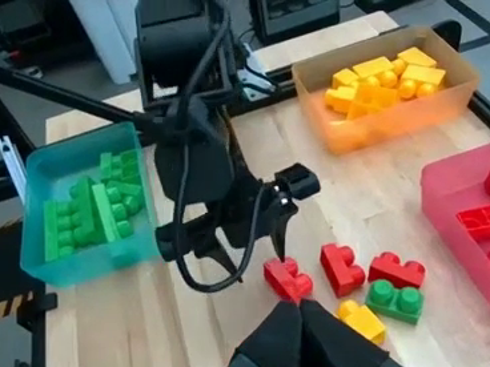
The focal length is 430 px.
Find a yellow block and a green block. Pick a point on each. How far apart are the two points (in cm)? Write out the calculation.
Yellow block: at (357, 311), depth ≈ 49.3 cm
Green block: at (396, 303), depth ≈ 50.4 cm
Gap across the image ≈ 4.8 cm
Depth gap = 50.4 - 49.3 = 1.1 cm
Total distance = √(gap across the image² + depth gap²) = √(4.8² + 1.1²) = 4.9 cm
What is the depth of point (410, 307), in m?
0.490
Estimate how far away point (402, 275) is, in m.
0.511
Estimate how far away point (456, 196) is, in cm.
59.7
